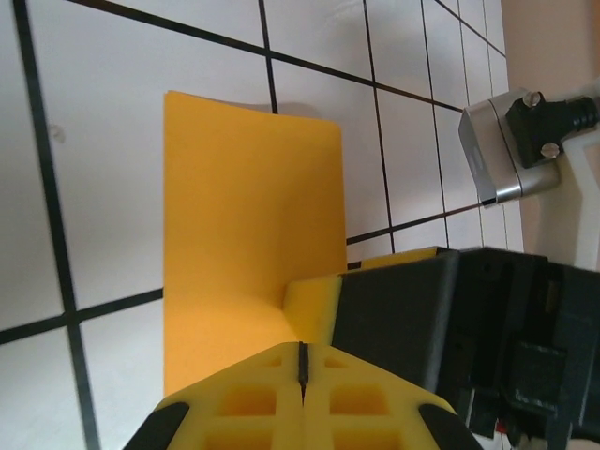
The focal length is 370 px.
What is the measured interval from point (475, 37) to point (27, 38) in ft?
1.522

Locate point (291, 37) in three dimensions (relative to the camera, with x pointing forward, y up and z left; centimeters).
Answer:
(19.2, 9.9, 0.4)

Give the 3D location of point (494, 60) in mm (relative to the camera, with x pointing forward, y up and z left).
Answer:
(489, 222, -261)

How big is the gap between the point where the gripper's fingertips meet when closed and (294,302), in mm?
67

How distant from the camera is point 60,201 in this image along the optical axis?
0.111 metres

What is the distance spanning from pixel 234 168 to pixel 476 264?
102 millimetres

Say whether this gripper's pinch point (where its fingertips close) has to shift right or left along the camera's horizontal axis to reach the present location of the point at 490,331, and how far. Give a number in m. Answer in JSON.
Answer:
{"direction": "right", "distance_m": 0.057}

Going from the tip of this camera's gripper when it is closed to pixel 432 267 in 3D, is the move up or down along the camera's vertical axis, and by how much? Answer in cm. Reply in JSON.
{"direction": "up", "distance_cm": 2.2}

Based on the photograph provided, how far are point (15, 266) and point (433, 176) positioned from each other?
0.295 m

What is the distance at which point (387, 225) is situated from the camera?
0.255m

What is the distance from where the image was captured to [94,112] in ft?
0.391

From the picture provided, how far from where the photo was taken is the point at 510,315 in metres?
0.110

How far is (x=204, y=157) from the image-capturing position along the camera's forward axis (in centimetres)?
15.0

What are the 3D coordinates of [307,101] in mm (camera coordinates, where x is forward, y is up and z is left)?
(199, 67, -5)

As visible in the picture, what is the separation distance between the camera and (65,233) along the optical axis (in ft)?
0.366

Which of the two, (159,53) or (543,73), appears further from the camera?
(543,73)

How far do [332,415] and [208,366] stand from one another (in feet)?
0.320

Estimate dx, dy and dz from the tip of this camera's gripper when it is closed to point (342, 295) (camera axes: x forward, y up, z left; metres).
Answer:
(0.032, 0.011, -0.014)

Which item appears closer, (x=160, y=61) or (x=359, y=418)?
(x=359, y=418)

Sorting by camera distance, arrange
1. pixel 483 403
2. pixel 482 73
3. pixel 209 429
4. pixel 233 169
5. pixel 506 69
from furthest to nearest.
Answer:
pixel 506 69
pixel 482 73
pixel 233 169
pixel 483 403
pixel 209 429

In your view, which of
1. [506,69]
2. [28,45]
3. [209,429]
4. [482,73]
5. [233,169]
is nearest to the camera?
[209,429]

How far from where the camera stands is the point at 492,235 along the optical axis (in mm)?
435

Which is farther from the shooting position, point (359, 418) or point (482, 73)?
point (482, 73)

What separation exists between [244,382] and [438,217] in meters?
0.284

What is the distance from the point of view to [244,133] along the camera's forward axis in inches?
6.51

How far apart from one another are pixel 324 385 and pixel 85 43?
0.125 metres

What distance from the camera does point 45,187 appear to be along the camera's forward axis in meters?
0.108
